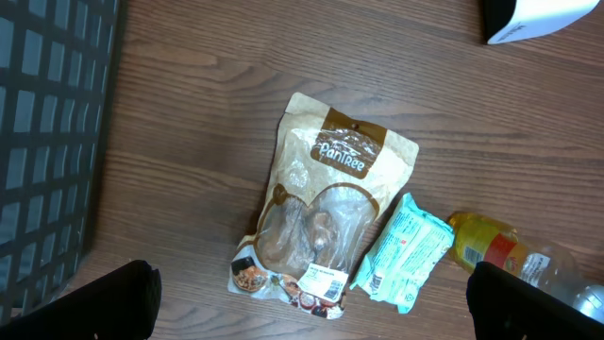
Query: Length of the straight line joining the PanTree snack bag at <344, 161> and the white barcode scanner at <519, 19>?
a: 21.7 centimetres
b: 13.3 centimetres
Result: a
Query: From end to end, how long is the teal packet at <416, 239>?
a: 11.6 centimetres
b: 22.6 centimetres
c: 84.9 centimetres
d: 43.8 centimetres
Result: a
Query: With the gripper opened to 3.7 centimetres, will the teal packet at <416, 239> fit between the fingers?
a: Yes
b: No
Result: b
